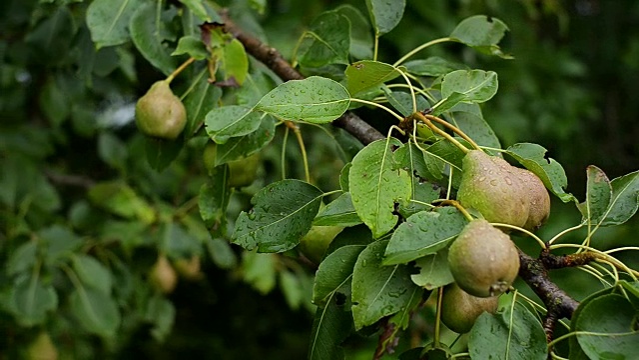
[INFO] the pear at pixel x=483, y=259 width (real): 44 mm
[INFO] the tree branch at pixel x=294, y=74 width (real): 12 mm
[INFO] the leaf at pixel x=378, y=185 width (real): 38 mm
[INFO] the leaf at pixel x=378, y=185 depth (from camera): 776 mm
